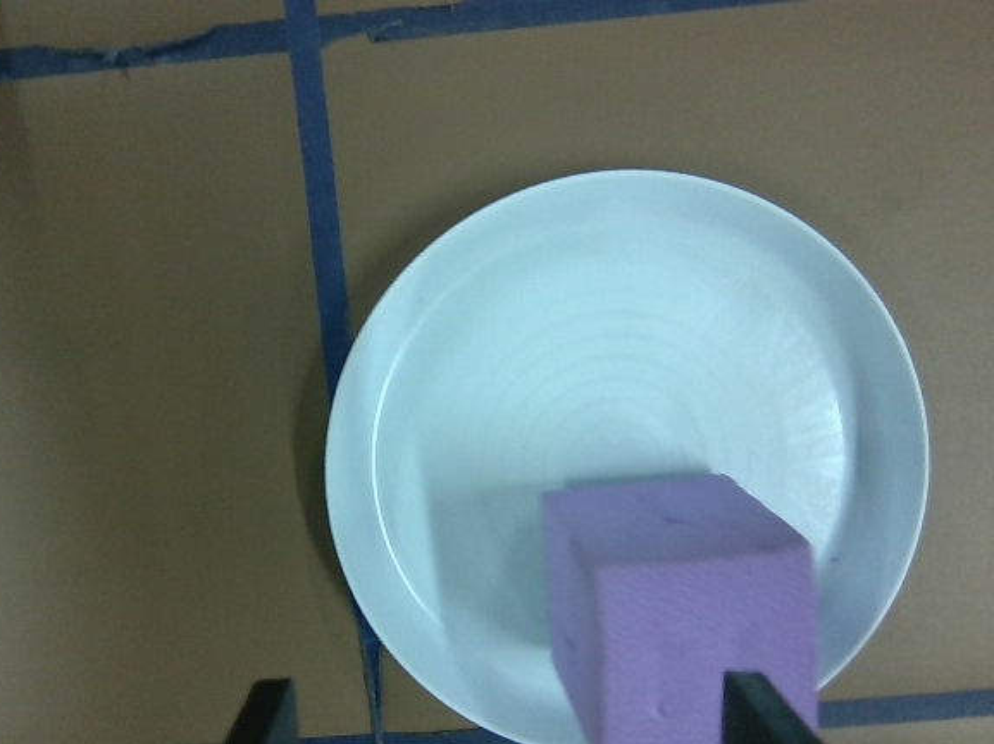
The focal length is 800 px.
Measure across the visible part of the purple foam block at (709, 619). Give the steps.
Physical span ≈ 8.1 cm
Endpoints: (551, 637), (815, 608)
Span in the image = √((815 - 551)² + (637 - 608)²) = 266 px
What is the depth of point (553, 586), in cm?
26.1
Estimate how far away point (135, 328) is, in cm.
26.9
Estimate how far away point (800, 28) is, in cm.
24.9
